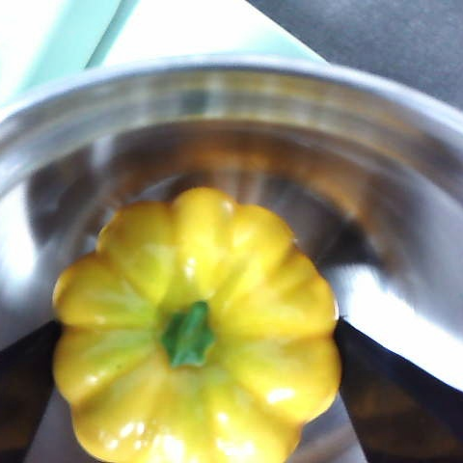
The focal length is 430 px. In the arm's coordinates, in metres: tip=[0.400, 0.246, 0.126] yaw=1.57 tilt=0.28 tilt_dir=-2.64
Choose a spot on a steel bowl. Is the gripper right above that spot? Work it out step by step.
Steel bowl: at (197, 92)
Where the gripper would land: (198, 334)
Error right in the picture ≈ -0.002 m
Error up in the picture ≈ 0.068 m
Picture right, in the arm's axes = (cos(yaw), sin(yaw)) = (cos(1.57), sin(1.57)) = (0.001, 1.000)
Picture up, in the arm's axes = (-sin(yaw), cos(yaw)) = (-1.000, 0.001)
Move = error right * picture right + error up * picture up = -0.002 * (0.001, 1.000) + 0.068 * (-1.000, 0.001) = (-0.068, -0.002) m
New position = tip + move = (0.400, 0.246) + (-0.068, -0.002) = (0.332, 0.244) m
Length of the move = sqrt((-0.068)^2 + (-0.002)^2) = 0.068 m
Lined up (within 0.02 m)? 0.068 >= 0.02, so no
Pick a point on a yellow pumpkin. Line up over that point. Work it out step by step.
Yellow pumpkin: at (197, 319)
Where the gripper would land: (198, 334)
Error right in the picture ≈ 0.002 m
Error up in the picture ≈ 0.012 m
Picture right, in the arm's axes = (cos(yaw), sin(yaw)) = (cos(1.57), sin(1.57)) = (0.001, 1.000)
Picture up, in the arm's axes = (-sin(yaw), cos(yaw)) = (-1.000, 0.001)
Move = error right * picture right + error up * picture up = 0.002 * (0.001, 1.000) + 0.012 * (-1.000, 0.001) = (-0.012, 0.002) m
New position = tip + move = (0.400, 0.246) + (-0.012, 0.002) = (0.388, 0.248) m
Length of the move = sqrt((-0.012)^2 + 0.002^2) = 0.012 m
Lined up to begin with (within 0.02 m)? 0.012 < 0.02, so yes
